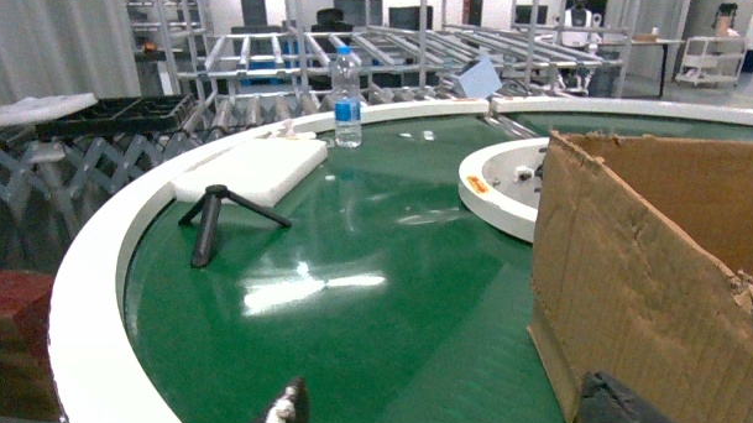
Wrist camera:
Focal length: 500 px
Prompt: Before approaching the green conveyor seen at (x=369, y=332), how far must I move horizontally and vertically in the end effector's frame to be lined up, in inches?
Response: Left: 1.8 inches / down: 9.4 inches.

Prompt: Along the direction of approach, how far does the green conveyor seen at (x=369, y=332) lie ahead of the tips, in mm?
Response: 343 millimetres.

